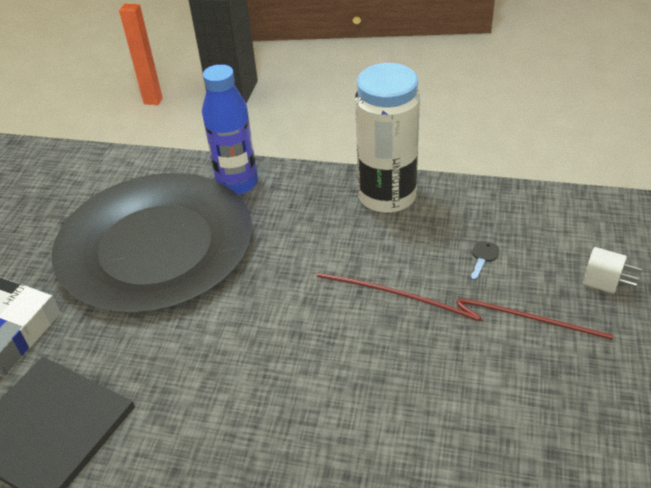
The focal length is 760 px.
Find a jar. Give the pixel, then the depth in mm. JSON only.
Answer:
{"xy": [387, 136], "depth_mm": 732}

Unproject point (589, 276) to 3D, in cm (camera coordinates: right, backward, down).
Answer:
(24.4, -70.3, 3.0)

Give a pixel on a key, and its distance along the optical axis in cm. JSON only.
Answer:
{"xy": [483, 255], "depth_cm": 75.1}

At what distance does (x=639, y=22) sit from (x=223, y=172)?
2024 millimetres

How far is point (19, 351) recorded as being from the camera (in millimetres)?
689

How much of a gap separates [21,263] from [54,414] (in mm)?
211

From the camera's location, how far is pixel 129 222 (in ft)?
2.67

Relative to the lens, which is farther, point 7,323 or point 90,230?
point 90,230

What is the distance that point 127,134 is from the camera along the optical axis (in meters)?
2.13

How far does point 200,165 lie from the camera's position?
88.6 cm

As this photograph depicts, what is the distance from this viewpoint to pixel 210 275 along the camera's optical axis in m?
0.74

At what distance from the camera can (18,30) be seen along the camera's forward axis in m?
2.61

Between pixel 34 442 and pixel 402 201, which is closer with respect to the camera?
pixel 34 442

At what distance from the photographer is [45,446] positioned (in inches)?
24.19

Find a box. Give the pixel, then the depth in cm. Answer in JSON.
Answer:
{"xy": [1, 324], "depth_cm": 68.8}

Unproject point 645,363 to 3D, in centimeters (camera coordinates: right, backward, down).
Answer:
(27.6, -65.2, 10.3)

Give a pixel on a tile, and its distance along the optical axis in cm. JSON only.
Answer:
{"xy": [44, 430], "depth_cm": 62.5}

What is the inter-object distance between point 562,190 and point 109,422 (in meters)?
0.52

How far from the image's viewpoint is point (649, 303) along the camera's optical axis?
0.70 meters

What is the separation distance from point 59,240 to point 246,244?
0.20 meters
